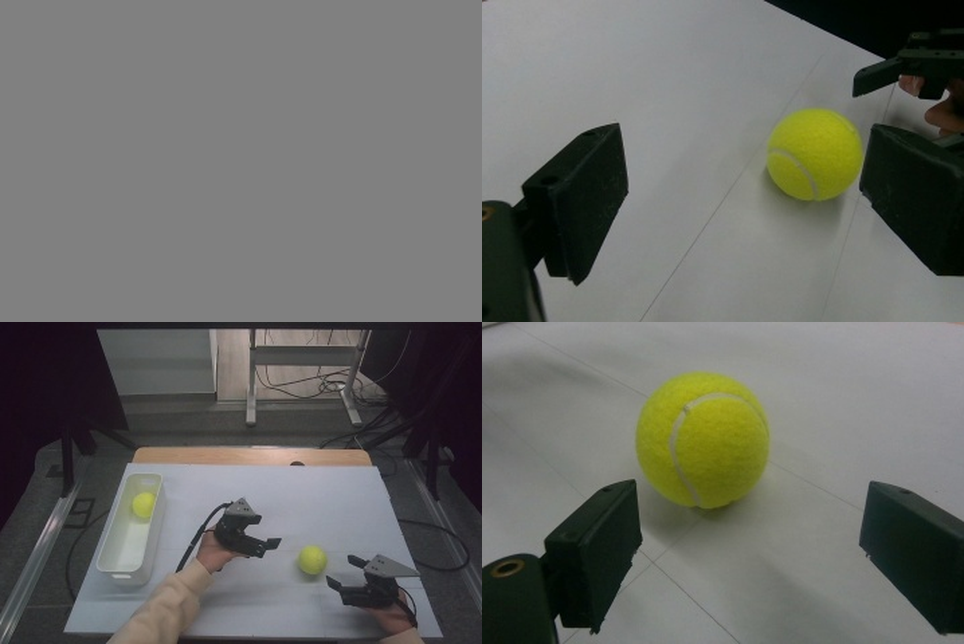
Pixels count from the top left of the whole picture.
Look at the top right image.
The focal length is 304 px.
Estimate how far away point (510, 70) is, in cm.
24.7
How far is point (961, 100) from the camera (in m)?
0.27
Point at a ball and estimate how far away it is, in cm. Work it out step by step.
Pixel: (816, 156)
Endpoints: (815, 108), (815, 199)
Size in the image = 199 - 108 = 91 px
Real size: about 6.1 cm
Depth = focal length * real size / size in the image = 304 * 6.1 / 91 = 20.4 cm
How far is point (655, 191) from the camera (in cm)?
21.0
